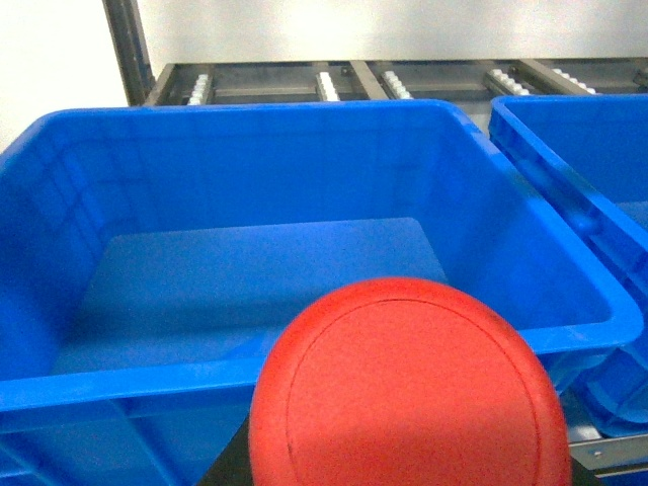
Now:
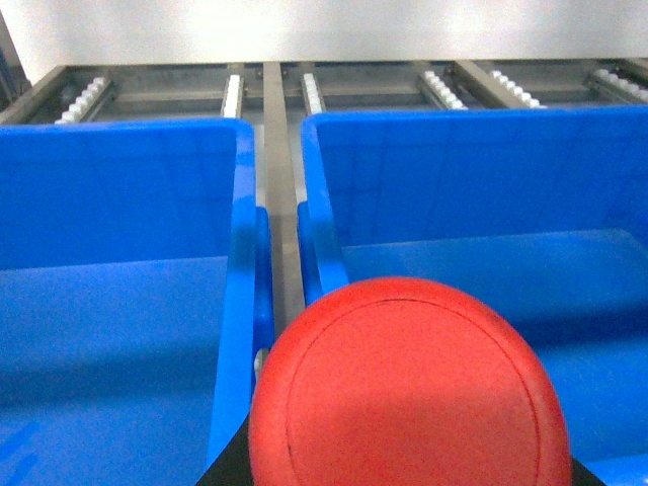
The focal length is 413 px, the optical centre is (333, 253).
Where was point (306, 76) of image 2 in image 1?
[388, 73]
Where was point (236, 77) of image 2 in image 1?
[326, 74]
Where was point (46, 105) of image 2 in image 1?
[166, 98]
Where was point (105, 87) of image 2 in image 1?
[210, 83]
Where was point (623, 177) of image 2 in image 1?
out of view
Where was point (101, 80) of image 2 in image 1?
[206, 77]
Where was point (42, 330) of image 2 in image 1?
[272, 274]
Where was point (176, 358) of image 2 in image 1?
hidden
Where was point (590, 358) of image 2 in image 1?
out of view
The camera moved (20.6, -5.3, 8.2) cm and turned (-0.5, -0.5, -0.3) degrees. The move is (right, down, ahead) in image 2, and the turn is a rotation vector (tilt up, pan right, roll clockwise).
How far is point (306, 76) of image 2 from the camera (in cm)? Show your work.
Match in image 1: (388, 73)
Lens distortion: small
Corrected for the turn = (388, 73) rotated by (0.5, 0.5, 0.3) degrees = (393, 69)
Shift in x = 393 − 306 = 87 px
Pixels from centre = 393 − 333 = 60 px
Depth = (focal length × move right − pixels from centre × move ahead) ÷ shift = (413 × 20.6 − 60 × 8.2) ÷ 87 = (8507.8 − 492) ÷ 87 = 8015.8 ÷ 87 = 92.1 cm
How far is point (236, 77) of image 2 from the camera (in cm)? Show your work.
Match in image 1: (326, 74)
Lens distortion: small
Corrected for the turn = (326, 74) rotated by (0.5, 0.5, 0.3) degrees = (331, 70)
Shift in x = 331 − 236 = 95 px
Pixels from centre = 331 − 333 = -2 px
Depth = (focal length × move right − pixels from centre × move ahead) ÷ shift = (413 × 20.6 − (-2) × 8.2) ÷ 95 = (8507.8 − (-16.4)) ÷ 95 = 8524.2 ÷ 95 = 89.7 cm
